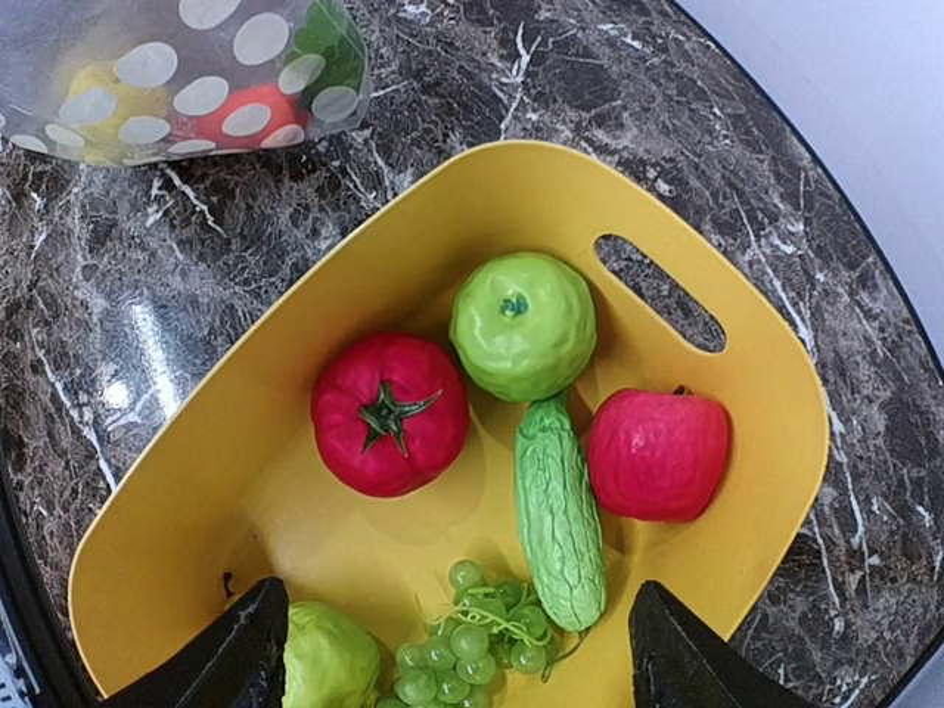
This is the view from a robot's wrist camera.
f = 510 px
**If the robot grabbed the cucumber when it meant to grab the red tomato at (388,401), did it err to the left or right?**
right

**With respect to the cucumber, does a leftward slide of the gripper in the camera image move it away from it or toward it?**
away from it

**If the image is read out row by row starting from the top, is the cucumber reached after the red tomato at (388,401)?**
yes

